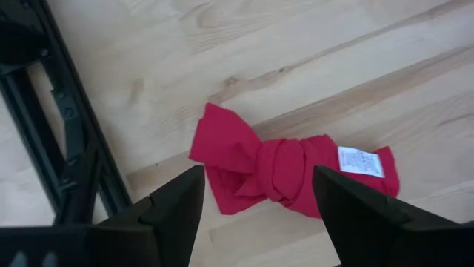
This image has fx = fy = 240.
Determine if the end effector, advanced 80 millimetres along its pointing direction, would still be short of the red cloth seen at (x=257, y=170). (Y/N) Y.
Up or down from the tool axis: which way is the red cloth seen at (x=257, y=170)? Down.
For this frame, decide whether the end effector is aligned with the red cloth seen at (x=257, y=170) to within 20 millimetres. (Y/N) N.
